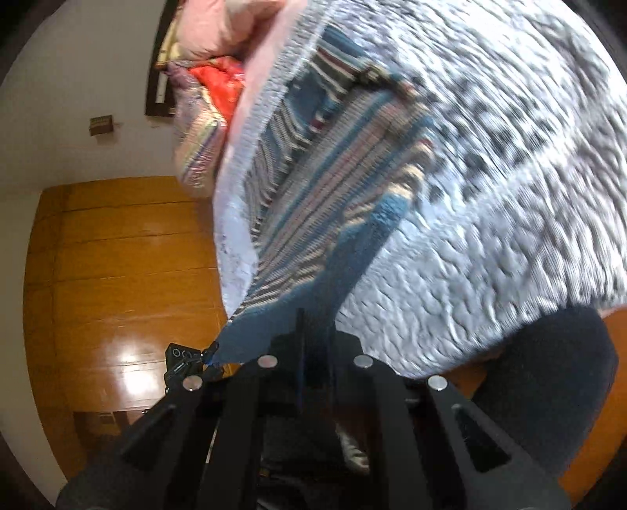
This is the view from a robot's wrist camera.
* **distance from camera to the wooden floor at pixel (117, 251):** 168cm
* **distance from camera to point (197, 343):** 175cm
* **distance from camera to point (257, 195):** 62cm
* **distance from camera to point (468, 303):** 19cm
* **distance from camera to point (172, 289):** 184cm
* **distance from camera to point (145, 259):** 181cm
